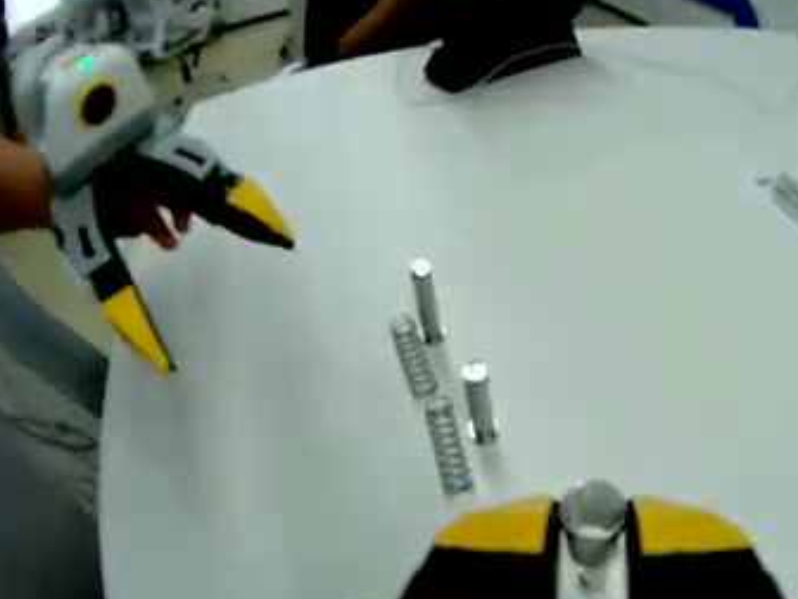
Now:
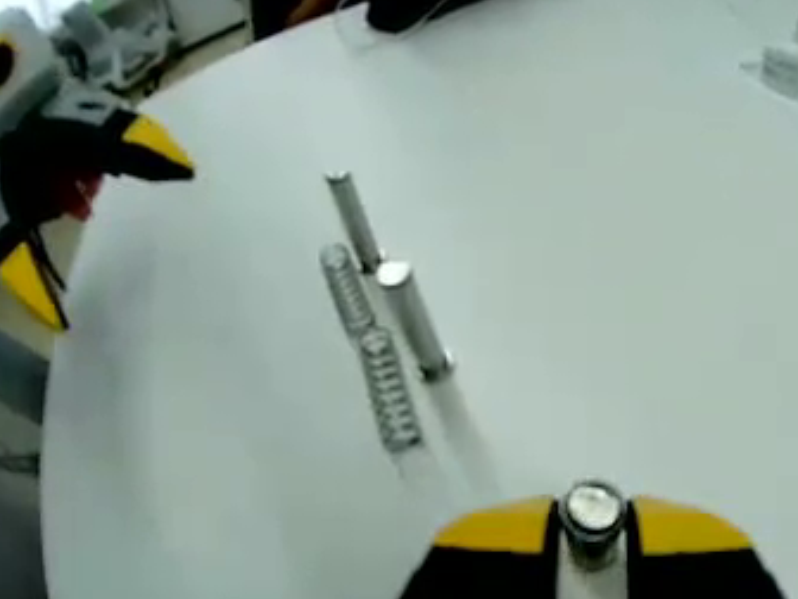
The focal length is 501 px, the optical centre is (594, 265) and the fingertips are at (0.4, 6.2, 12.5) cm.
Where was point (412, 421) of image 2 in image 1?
[464, 472]
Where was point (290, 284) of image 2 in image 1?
[354, 331]
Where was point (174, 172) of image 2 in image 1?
[274, 239]
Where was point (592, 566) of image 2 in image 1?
[592, 567]
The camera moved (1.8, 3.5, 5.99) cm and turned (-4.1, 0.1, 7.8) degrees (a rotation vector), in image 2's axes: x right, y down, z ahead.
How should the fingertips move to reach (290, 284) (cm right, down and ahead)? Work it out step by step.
Same point in image 1: (354, 331)
Lens distortion: too large to triangulate
Estimated depth: about 22.4 cm
Right of the camera: about -15.6 cm
Down from the camera: about 1.0 cm
From the fingertips = (right, down, depth) - fingertips = (-15.6, 1.0, 22.4) - (0.4, 6.2, 12.5) = (-16.0, -5.2, 9.9) cm
Between the fingers? no
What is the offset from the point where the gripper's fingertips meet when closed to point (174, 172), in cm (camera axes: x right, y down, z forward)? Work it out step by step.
Same point in image 1: (274, 239)
Lens distortion: too large to triangulate
Estimated depth: about 16.2 cm
Right of the camera: about -18.7 cm
Down from the camera: about -4.2 cm
From the fingertips = (right, down, depth) - fingertips = (-18.7, -4.2, 16.2) - (0.4, 6.2, 12.5) = (-19.1, -10.4, 3.7) cm
Between the fingers? no
